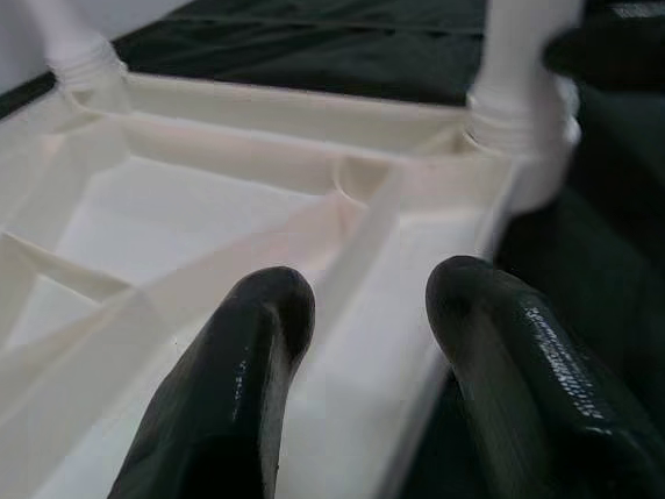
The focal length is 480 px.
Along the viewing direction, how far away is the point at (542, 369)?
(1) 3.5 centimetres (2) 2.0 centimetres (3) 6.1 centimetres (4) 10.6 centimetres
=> 3
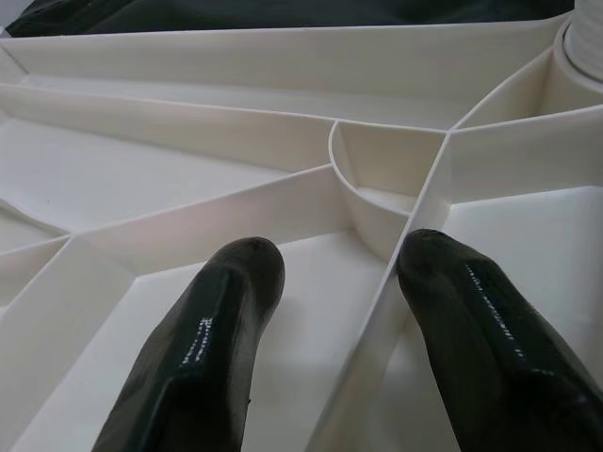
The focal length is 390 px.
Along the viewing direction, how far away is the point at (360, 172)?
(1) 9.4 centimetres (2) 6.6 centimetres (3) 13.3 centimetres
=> 3
